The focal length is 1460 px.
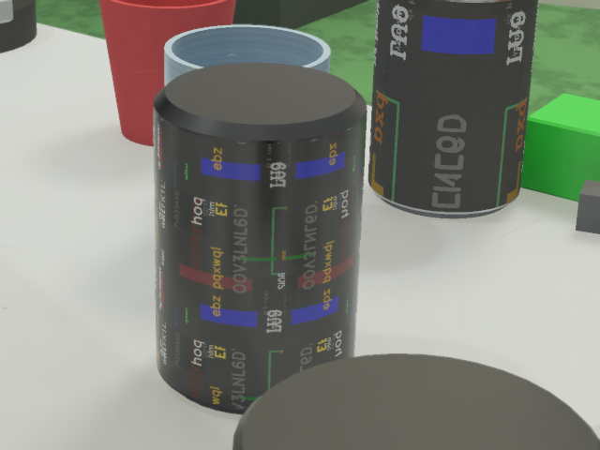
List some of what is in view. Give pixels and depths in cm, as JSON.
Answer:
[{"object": "can", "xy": [255, 227], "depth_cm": 48.5}]

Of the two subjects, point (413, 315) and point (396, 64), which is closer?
point (413, 315)

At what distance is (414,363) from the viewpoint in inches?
13.03

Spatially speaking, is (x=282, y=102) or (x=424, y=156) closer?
(x=282, y=102)

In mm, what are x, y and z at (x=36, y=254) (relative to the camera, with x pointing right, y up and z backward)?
(-115, -13, -635)

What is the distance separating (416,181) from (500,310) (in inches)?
3.88

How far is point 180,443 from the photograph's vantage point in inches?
19.73

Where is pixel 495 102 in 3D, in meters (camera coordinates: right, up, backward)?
(0.088, 0.055, -0.661)

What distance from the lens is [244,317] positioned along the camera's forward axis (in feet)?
1.637

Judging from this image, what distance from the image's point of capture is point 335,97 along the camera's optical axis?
19.76 inches

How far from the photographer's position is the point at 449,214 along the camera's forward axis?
26.73 inches

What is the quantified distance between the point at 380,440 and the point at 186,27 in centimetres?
45.2

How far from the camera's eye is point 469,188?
2.213 feet

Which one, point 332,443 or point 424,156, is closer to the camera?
point 332,443

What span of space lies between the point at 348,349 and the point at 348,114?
0.297 ft

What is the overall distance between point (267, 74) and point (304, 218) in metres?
0.064

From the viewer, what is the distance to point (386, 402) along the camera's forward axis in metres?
0.315

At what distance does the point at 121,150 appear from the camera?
75.2cm
